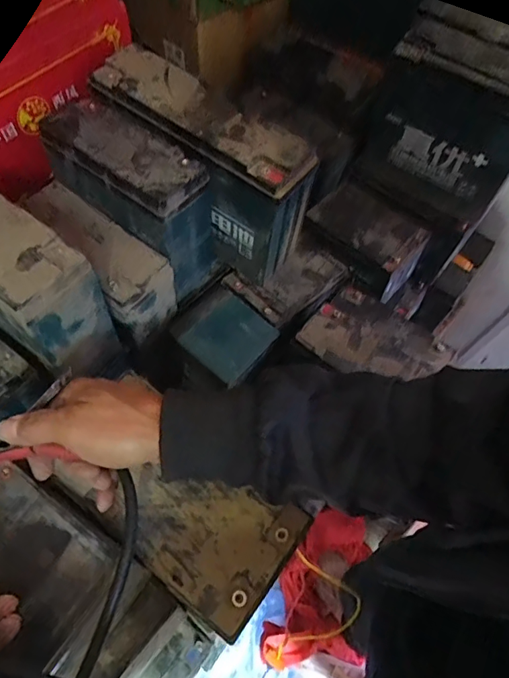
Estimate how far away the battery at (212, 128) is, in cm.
53.3
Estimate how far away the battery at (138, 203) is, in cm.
52.9
